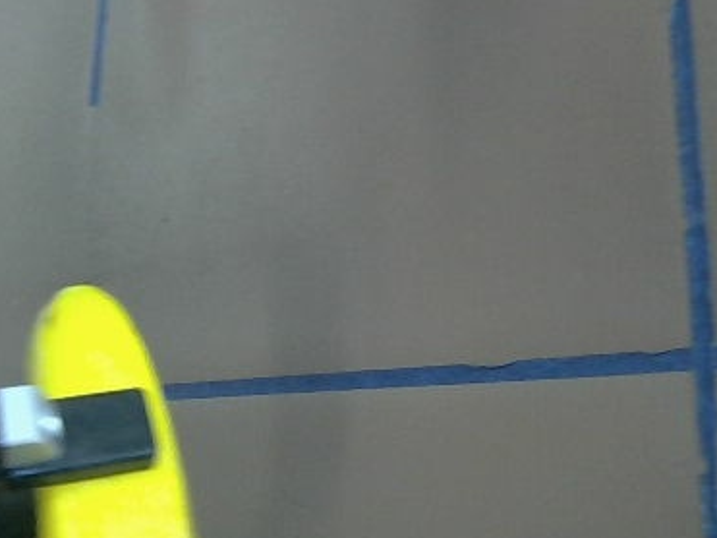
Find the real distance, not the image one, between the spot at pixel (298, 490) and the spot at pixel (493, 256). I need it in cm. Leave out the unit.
16.3

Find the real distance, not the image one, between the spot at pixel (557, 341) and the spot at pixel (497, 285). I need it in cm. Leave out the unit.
4.2

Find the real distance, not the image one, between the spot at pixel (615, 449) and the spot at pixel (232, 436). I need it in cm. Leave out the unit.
21.9

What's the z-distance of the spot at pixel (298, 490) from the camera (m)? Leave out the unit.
0.474

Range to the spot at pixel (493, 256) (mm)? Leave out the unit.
440

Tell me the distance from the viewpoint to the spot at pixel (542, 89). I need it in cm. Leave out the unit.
44.5

